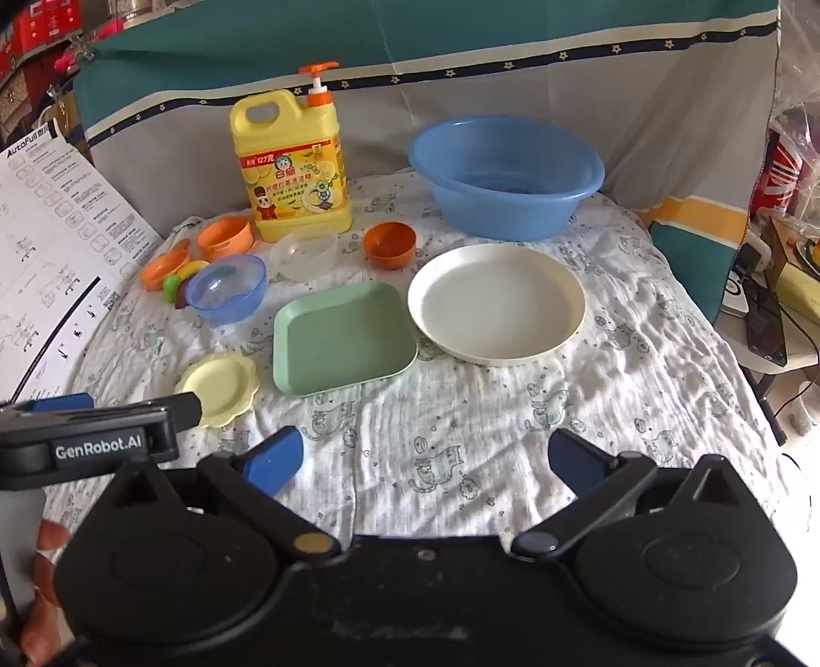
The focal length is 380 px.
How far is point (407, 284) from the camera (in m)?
0.445
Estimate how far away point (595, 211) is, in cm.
53.5
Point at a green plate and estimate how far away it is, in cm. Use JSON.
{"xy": [351, 334], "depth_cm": 39.1}
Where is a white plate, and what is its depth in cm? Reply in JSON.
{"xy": [493, 304], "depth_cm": 40.8}
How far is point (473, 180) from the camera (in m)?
0.597
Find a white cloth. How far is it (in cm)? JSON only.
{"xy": [439, 448], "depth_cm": 29.8}
